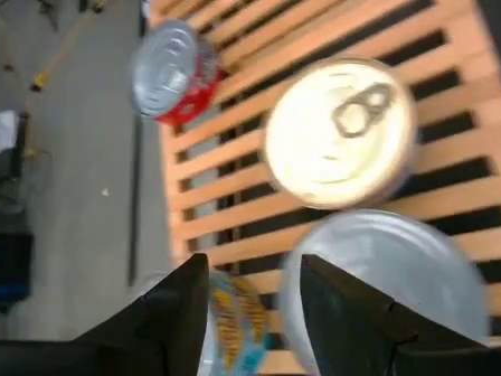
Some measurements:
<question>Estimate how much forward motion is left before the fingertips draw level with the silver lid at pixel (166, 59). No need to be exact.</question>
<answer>0.23 m</answer>
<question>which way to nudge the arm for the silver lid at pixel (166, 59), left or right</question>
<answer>left</answer>
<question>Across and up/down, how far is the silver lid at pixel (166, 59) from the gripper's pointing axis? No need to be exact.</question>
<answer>0.06 m to the left and 0.07 m up</answer>
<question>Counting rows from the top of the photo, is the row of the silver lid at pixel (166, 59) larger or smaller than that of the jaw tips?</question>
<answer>smaller</answer>
